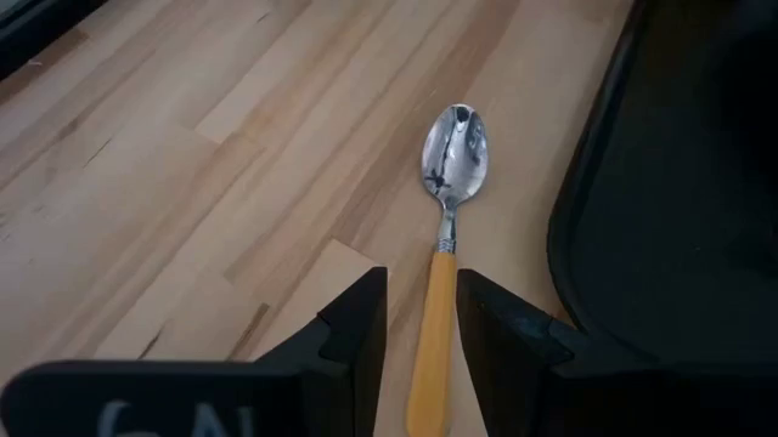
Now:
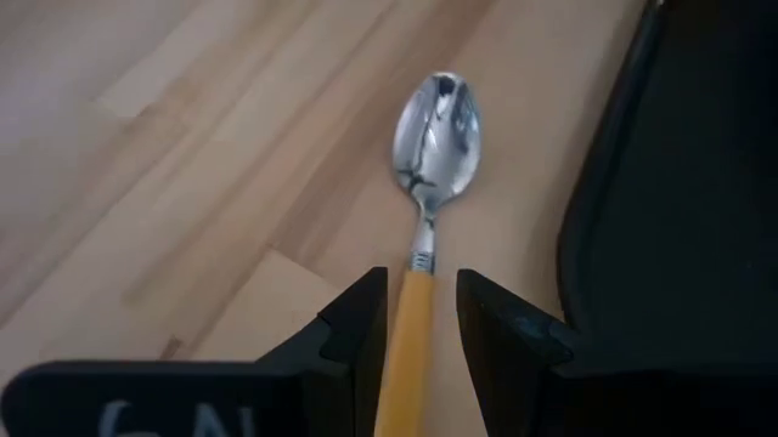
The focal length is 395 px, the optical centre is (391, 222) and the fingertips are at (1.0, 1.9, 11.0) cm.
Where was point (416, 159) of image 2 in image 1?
[439, 169]
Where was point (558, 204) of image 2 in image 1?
[549, 203]
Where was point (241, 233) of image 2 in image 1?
[308, 227]
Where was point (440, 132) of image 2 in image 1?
[457, 149]
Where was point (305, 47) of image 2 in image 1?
[351, 83]
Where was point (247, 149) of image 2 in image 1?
[309, 164]
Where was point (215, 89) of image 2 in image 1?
[283, 117]
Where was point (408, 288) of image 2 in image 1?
[436, 267]
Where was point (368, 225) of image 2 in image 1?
[404, 219]
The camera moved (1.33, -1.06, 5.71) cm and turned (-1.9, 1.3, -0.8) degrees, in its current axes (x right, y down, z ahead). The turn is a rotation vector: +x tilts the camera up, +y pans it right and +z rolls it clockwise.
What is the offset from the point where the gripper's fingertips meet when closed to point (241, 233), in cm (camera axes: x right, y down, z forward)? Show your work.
In image 1: (308, 227)
Lens distortion: small
Without the rotation = (308, 227) rotated by (1.9, -1.3, 0.8) degrees = (299, 213)
Disparity in x = 299 - 241 = 58 px
Pixels from centre = 299 - 391 = -92 px
Depth = (focal length * move right - pixels from centre * move ahead) / disparity = (395 * 1.33 - (-92) * 5.71) / 58 = (525.35 - (-525.32)) / 58 = 1050.67 / 58 = 18.1 cm
Right of the camera = (x - centre x) * depth / focal length = (241 - 391) * 18.1 / 395 = -6.9 cm
Down from the camera = (y - centre y) * depth / focal length = (233 - 222) * 18.1 / 395 = 0.5 cm
Offset = (right, down, depth) - fingertips = (-6.9, 0.5, 18.1) - (1.0, 1.9, 11.0) = (-7.9, -1.4, 7.1) cm
Between the fingers? no
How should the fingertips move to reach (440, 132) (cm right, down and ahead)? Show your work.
In image 1: (457, 149)
Lens distortion: small
Without the rotation = (457, 149) rotated by (1.9, -1.3, 0.8) degrees = (449, 137)
Disparity in x = 449 - 440 = 9 px, too small to triangulate
Depth: about 18.1 cm
Right of the camera = (x - centre x) * depth / focal length = (440 - 391) * 18.1 / 395 = 2.2 cm
Down from the camera = (y - centre y) * depth / focal length = (132 - 222) * 18.1 / 395 = -4.1 cm
Offset = (right, down, depth) - fingertips = (2.2, -4.1, 18.1) - (1.0, 1.9, 11.0) = (1.2, -6.0, 7.1) cm
Between the fingers? no
